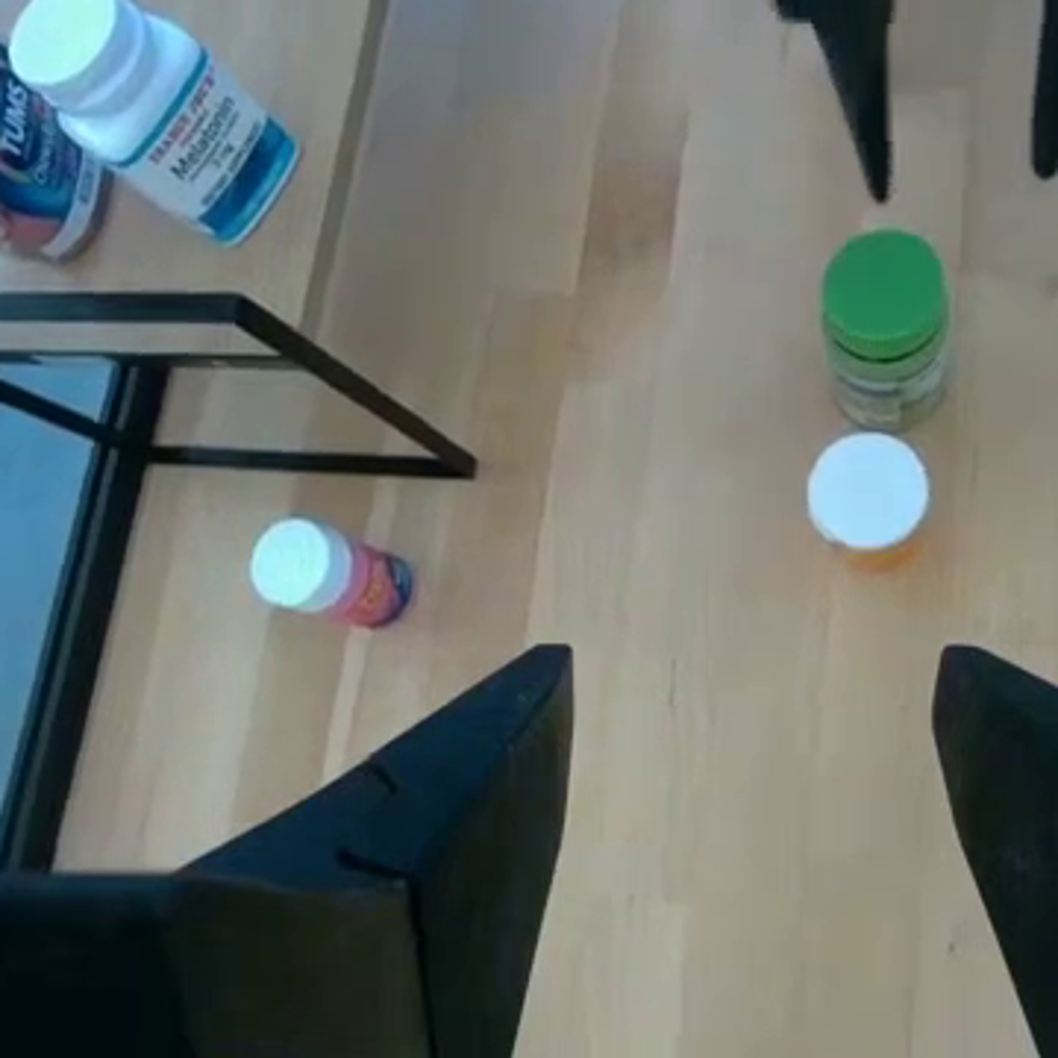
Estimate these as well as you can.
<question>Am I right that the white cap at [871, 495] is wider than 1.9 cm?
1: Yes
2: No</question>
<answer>1: Yes</answer>
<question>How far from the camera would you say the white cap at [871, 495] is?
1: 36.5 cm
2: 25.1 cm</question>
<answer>1: 36.5 cm</answer>
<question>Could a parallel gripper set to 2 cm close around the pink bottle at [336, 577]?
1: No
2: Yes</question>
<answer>1: No</answer>
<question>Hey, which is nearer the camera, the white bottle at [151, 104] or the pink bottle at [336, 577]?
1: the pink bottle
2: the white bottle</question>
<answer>2: the white bottle</answer>
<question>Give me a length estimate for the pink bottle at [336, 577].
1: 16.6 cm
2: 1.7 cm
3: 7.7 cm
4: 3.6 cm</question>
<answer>3: 7.7 cm</answer>
